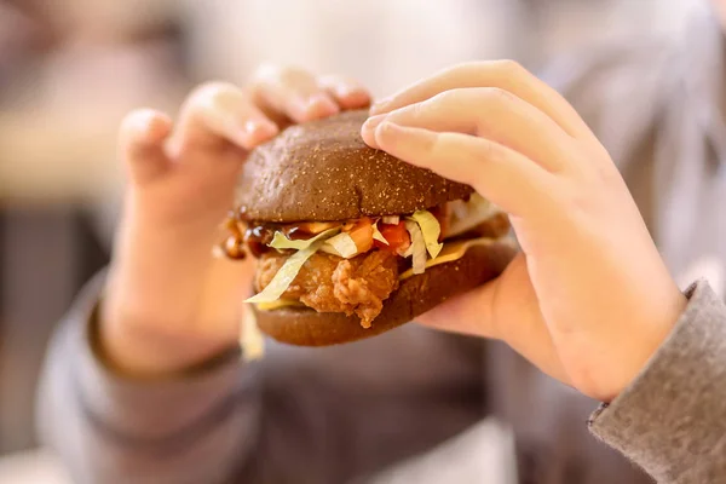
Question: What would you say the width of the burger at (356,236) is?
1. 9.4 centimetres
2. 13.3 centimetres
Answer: 1

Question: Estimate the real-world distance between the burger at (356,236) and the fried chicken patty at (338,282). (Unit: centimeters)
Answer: 1.6 centimetres

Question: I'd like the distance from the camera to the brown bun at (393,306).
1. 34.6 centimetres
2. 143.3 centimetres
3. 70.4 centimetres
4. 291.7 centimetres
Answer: 1

